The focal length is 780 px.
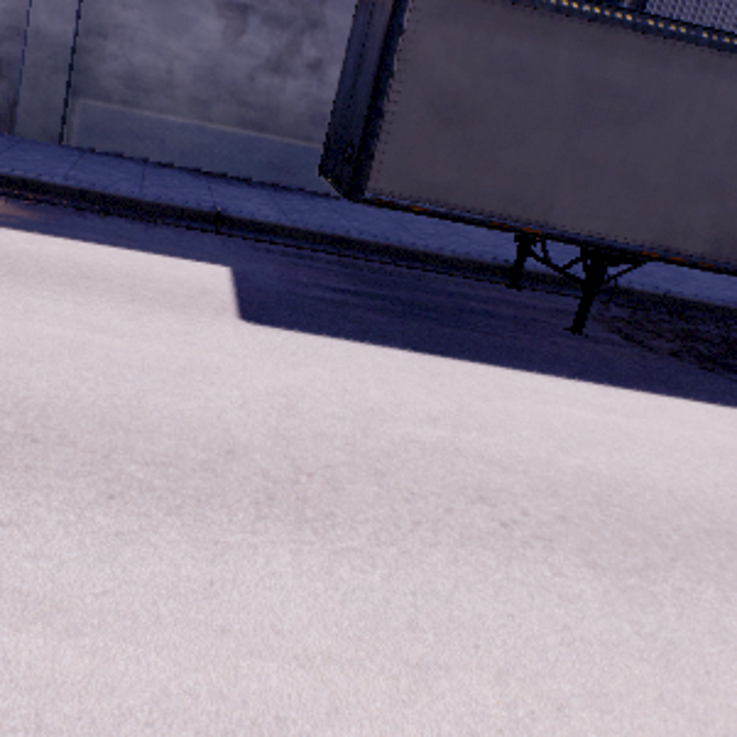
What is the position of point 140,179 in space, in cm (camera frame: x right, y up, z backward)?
(-408, 337, -1320)

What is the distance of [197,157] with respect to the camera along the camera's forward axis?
16.0m

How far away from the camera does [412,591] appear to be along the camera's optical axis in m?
4.46

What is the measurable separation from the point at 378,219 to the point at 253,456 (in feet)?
34.5

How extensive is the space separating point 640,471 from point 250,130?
11772 mm

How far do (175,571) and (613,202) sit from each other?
8.21 metres

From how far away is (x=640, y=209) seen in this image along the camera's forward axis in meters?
10.5

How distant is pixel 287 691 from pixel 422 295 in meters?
8.12

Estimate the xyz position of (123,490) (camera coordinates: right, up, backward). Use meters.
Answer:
(-1.45, -0.71, -4.50)

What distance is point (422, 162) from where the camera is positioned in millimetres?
9672

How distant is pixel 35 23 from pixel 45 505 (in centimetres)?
1331

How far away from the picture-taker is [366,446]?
6001 millimetres

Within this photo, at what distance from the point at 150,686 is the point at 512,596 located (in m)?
2.21

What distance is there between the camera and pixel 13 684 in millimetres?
3036

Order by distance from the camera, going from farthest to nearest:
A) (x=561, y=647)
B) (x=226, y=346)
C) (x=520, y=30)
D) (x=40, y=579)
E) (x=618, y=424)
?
(x=520, y=30) > (x=618, y=424) > (x=226, y=346) > (x=561, y=647) > (x=40, y=579)

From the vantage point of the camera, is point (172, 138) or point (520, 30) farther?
point (172, 138)

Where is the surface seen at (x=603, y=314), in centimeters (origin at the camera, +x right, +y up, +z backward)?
(349, 91, -1290)

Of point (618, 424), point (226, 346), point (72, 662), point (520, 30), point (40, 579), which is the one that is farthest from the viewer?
point (520, 30)

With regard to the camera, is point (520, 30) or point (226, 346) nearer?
point (226, 346)

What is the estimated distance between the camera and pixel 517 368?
895 centimetres

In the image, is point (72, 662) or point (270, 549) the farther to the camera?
point (270, 549)

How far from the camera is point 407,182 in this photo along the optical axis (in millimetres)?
9729

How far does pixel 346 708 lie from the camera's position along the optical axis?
3516mm
